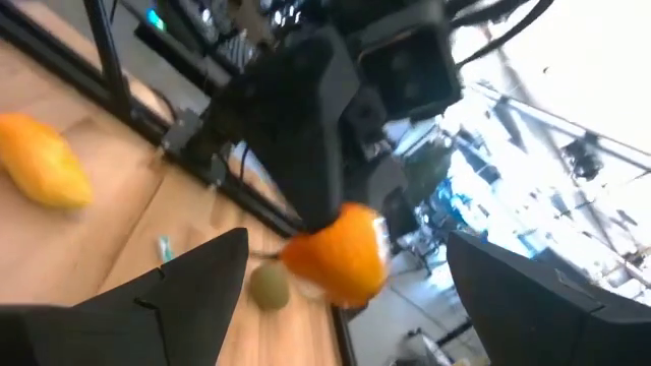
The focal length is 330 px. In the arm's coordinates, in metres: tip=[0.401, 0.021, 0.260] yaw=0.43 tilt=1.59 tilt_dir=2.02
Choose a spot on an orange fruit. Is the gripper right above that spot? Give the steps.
Orange fruit: pixel (338, 257)
Spot straight below the gripper: (354, 240)
Gap right in the image ~ -0.005 m
Gap up in the image ~ -0.014 m
Image right, in the arm's axes = (cos(yaw), sin(yaw)) = (cos(0.43), sin(0.43)) = (0.909, 0.417)
Image up, in the arm's axes = (-sin(yaw), cos(yaw)) = (-0.417, 0.909)
Move = gap right * image right + gap up * image up = -0.005 * (0.909, 0.417) + (-0.014) * (-0.417, 0.909) = (0.001, -0.015) m
New position = tip + move = (0.401, 0.021) + (0.001, -0.015) = (0.402, 0.006) m
Distance to move = sqrt(0.001**2 + (-0.015)**2) = 0.015 m
Lined up (within 0.02 m)? 0.015 < 0.02, so yes
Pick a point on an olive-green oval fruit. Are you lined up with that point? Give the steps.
Olive-green oval fruit: pixel (268, 283)
Spot straight below the gripper: (354, 240)
Gap right in the image ~ 0.110 m, after correcting for the viewing angle (in raw pixels, the point is left of the landing spot)
Gap up in the image ~ 0.312 m, after correcting for the viewing angle (in raw pixels, the point is below the landing spot)
Image right, in the arm's axes = (cos(yaw), sin(yaw)) = (cos(0.43), sin(0.43)) = (0.909, 0.417)
Image up, in the arm's axes = (-sin(yaw), cos(yaw)) = (-0.417, 0.909)
Move = gap right * image right + gap up * image up = 0.110 * (0.909, 0.417) + 0.312 * (-0.417, 0.909) = (-0.030, 0.329) m
New position = tip + move = (0.401, 0.021) + (-0.030, 0.329) = (0.371, 0.350) m
Distance to move = sqrt((-0.030)**2 + 0.329**2) = 0.330 m
Lined up (within 0.02 m)? 0.330 >= 0.02, so no
